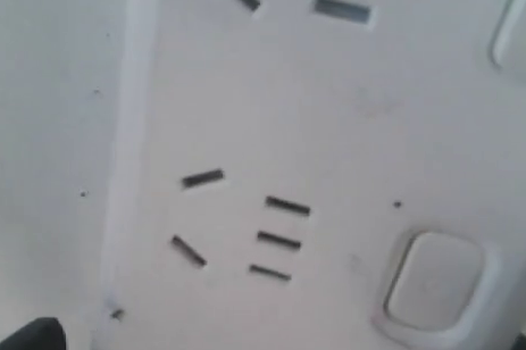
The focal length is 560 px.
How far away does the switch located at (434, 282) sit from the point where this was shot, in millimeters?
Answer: 85mm
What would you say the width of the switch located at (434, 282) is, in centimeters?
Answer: 1.2cm
